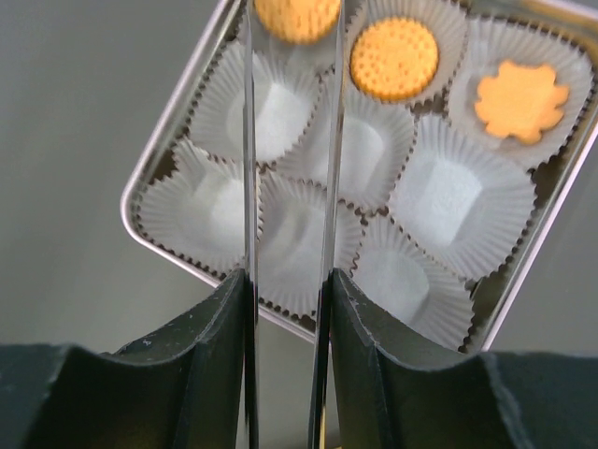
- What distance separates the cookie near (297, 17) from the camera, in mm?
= 198
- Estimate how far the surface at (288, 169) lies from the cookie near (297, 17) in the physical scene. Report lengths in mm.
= 84
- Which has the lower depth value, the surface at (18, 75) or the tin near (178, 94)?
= tin near (178, 94)
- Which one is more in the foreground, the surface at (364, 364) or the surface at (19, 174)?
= surface at (364, 364)
